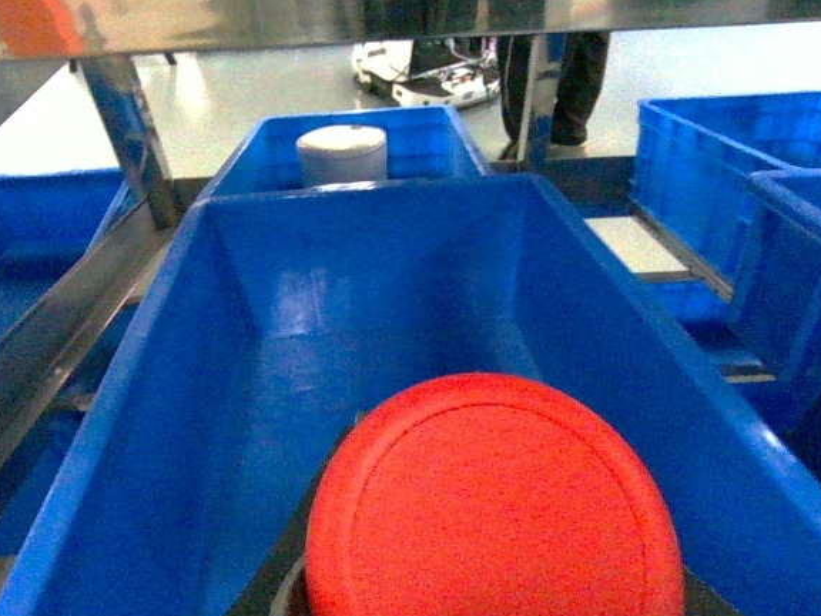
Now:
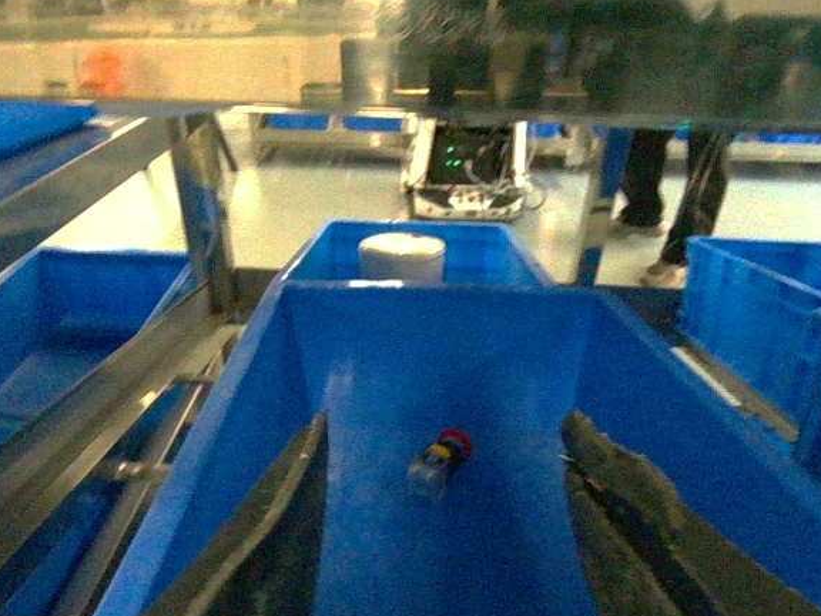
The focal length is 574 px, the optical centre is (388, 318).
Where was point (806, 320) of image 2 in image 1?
[745, 183]
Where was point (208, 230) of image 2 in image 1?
[138, 142]
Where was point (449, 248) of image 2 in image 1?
[392, 137]
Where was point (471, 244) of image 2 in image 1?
[415, 129]
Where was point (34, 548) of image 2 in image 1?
[5, 483]
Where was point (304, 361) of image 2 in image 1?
[243, 276]
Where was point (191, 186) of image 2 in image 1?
[108, 95]
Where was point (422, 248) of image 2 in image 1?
[362, 141]
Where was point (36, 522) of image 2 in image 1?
[2, 460]
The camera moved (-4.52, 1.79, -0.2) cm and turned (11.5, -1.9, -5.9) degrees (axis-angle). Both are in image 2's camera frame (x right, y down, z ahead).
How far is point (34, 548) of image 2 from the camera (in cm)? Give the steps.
Match in image 1: (5, 483)
Lens distortion: small
Without the rotation = (5, 483) rotated by (-11.5, 1.9, 5.9) degrees = (-17, 568)
Shift in x = -17 − 34 = -51 px
Pixels from centre = -17 − 388 = -405 px
Depth = (focal length × move right − pixels from centre × move ahead) ÷ shift = (574 × (-4.52) − (-405) × (-0.2)) ÷ (-51) = (-2594.48 − 81) ÷ (-51) = -2675.48 ÷ (-51) = 52.5 cm
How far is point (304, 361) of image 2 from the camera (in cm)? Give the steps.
Match in image 1: (243, 276)
Lens distortion: small
Without the rotation = (243, 276) rotated by (-11.5, 1.9, 5.9) degrees = (262, 378)
Shift in x = 262 − 304 = -42 px
Pixels from centre = 262 − 388 = -126 px
Depth = (focal length × move right − pixels from centre × move ahead) ÷ shift = (574 × (-4.52) − (-126) × (-0.2)) ÷ (-42) = (-2594.48 − 25.2) ÷ (-42) = -2619.68 ÷ (-42) = 62.4 cm
